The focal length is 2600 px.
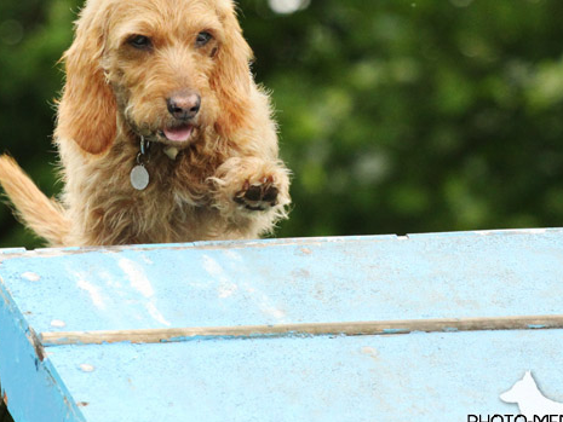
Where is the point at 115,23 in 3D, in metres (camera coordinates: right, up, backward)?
(-0.45, 0.51, -7.08)

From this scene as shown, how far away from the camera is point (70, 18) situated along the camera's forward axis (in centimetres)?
1365

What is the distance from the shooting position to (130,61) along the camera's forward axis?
7.01 m

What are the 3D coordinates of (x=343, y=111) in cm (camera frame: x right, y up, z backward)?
(36, 57, -1502)

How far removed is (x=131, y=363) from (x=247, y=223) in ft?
9.05

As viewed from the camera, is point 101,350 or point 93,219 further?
point 93,219

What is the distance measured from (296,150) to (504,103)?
159cm

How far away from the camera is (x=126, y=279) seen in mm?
5027

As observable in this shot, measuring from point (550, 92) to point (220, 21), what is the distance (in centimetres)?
724

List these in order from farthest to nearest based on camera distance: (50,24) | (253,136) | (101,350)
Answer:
(50,24)
(253,136)
(101,350)

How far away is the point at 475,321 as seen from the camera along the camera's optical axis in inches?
192

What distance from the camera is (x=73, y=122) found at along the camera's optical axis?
23.7ft

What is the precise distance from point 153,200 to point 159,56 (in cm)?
51

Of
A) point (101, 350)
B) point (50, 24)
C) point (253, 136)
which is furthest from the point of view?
point (50, 24)

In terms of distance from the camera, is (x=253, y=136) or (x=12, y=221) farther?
(x=12, y=221)

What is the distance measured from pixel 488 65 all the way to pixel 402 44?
631 mm

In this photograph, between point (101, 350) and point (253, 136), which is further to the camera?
point (253, 136)

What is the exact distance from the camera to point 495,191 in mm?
15542

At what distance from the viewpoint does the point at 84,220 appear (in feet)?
24.4

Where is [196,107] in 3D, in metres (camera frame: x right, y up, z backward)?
(-0.22, 0.27, -6.73)

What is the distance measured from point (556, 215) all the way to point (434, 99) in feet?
3.30

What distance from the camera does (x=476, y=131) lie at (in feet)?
52.4

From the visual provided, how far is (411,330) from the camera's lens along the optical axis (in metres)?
4.81
